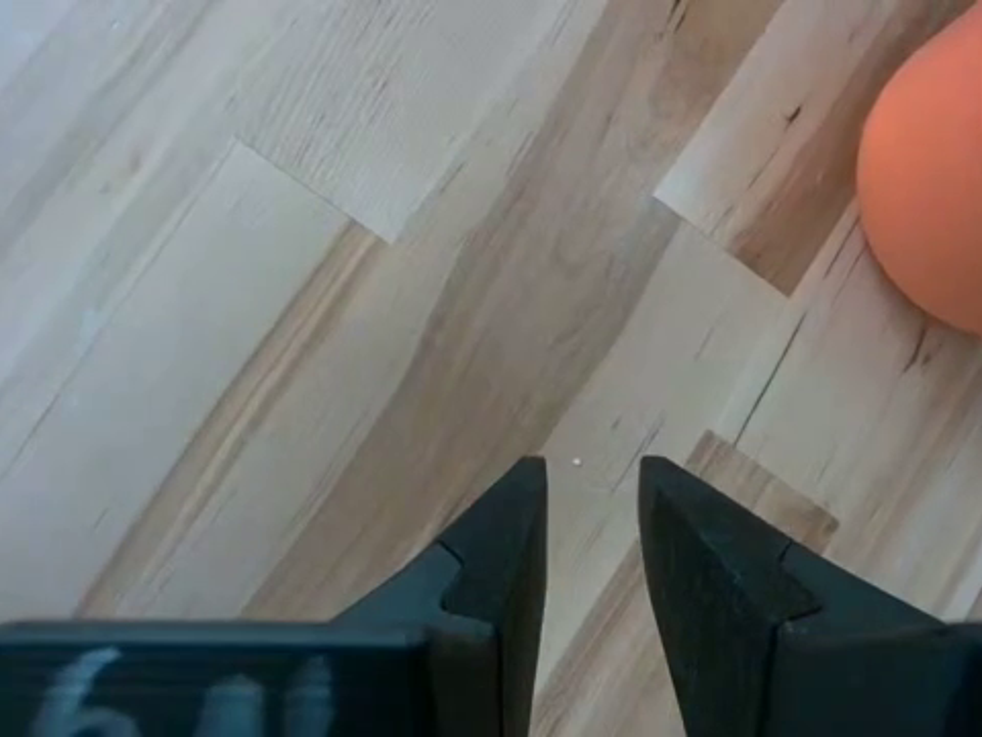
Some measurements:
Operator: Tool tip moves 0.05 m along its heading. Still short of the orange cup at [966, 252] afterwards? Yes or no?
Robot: No
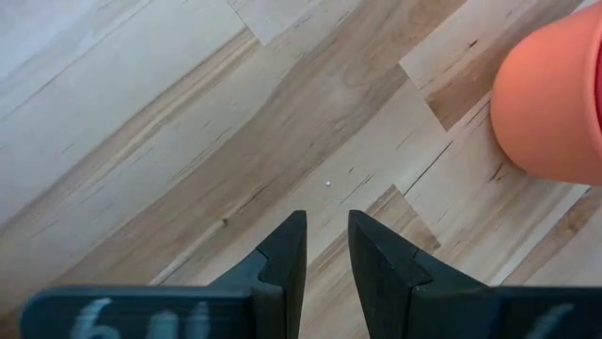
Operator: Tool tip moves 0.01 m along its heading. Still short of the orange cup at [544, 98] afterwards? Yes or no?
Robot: Yes
